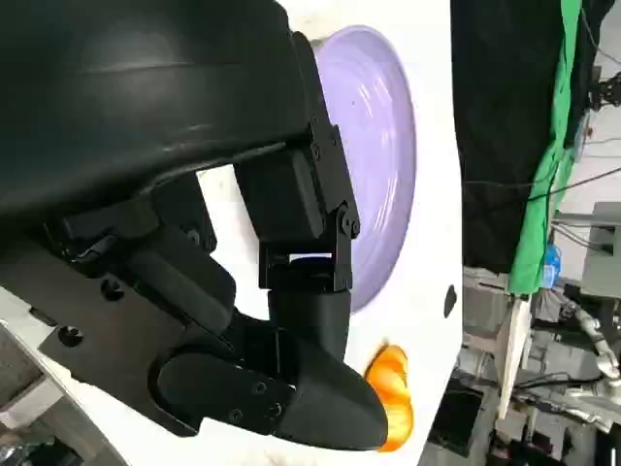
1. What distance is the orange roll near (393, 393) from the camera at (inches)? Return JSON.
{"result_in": 16.2}
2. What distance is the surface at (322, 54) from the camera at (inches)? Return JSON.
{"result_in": 9.6}
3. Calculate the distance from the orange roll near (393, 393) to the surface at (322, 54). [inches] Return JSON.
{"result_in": 13.5}
